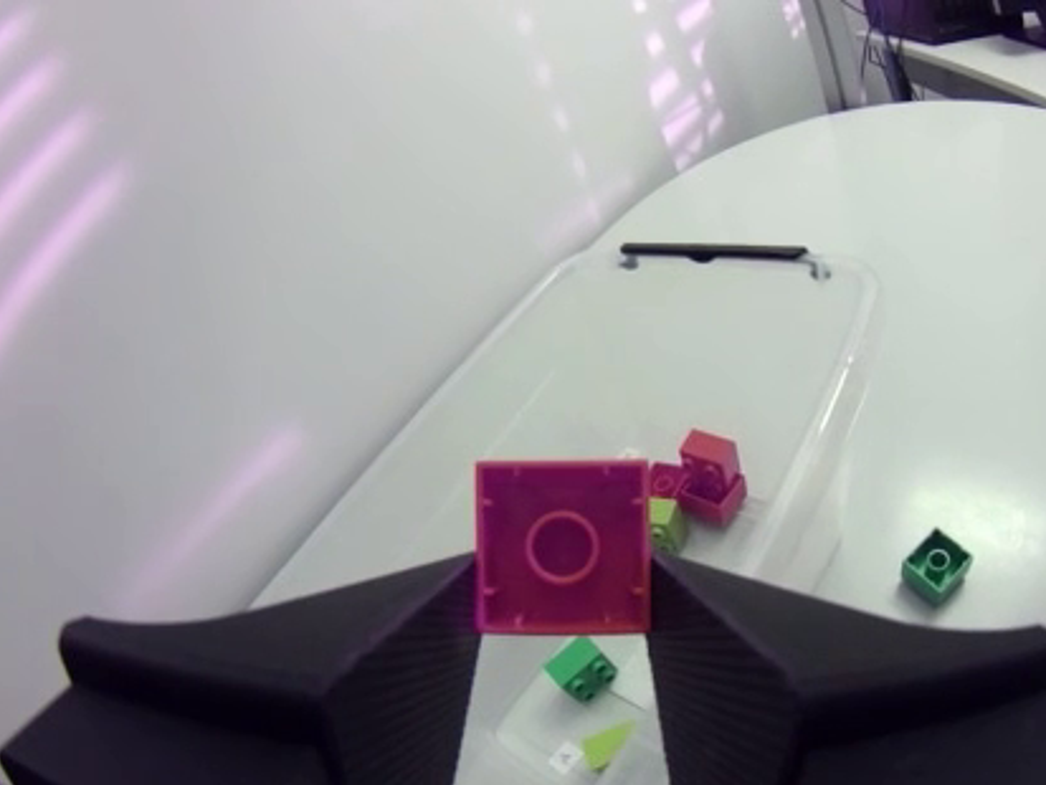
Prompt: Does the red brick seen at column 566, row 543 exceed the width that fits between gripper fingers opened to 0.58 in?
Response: Yes.

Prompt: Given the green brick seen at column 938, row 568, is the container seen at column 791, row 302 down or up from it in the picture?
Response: Up.

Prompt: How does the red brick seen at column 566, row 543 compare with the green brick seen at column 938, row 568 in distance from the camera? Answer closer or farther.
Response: Closer.

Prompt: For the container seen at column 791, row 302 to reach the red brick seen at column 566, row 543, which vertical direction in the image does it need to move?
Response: Down.

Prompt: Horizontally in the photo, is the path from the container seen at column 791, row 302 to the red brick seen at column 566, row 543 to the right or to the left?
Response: Left.

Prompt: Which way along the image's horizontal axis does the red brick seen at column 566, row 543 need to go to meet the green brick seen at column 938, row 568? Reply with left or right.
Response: Right.

